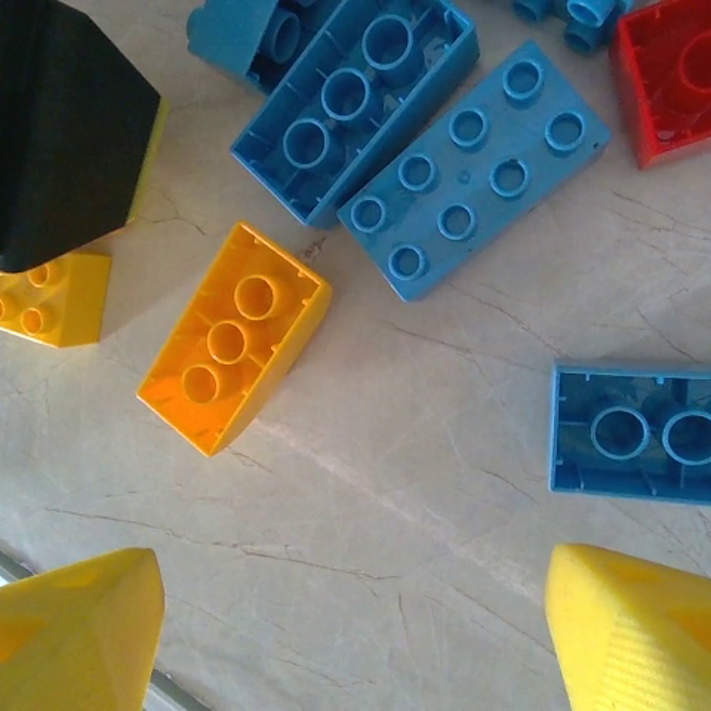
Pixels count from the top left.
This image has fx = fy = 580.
[request] To bring the red lego at (707,67) horizontally closer to the blue lego at (387,59), is moving it rightward in the image the wrong way?
[reply] Yes
[request] If the photo were a map with north at the top, would the blue lego at (387,59) be south of the yellow brick at (48,304)?
[reply] No
[request] If this photo were flipped top-to-bottom, which side of the yellow brick at (48,304) would the blue brick at (702,437) be on: left or right?
[reply] Right
[request] If the centre marker had to be moved to sit on the red lego at (707,67), should the marker go left or right?
[reply] Right
[request] Measuring sideways from the yellow brick at (48,304), which edge of the frame, right or left, could a ruler reach in the shortest distance?
[reply] Left
[request] Sweeping your eyes across the image from right to left, which do you reach first, the blue lego at (387,59) or the blue brick at (702,437)?
[reply] The blue brick
